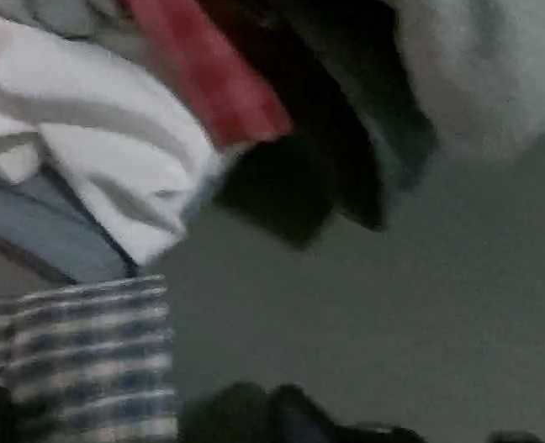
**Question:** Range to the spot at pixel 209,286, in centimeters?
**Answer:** 20.1 cm

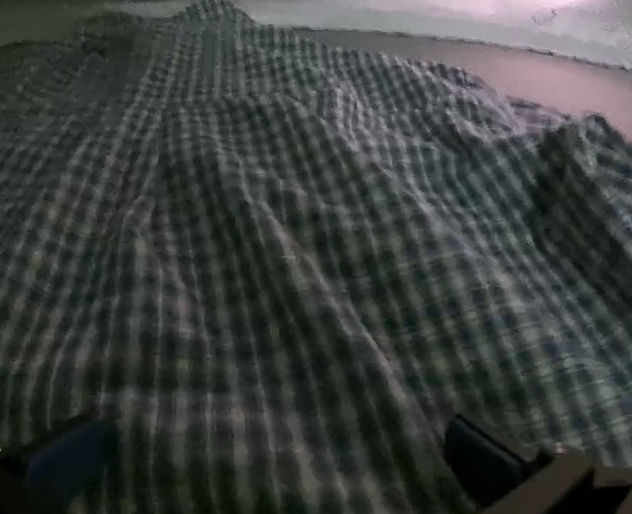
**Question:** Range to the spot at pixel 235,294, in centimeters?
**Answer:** 20.0 cm

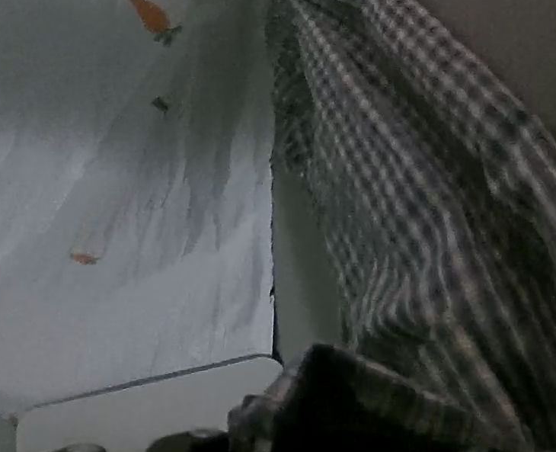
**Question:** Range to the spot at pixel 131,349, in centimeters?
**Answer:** 98.2 cm

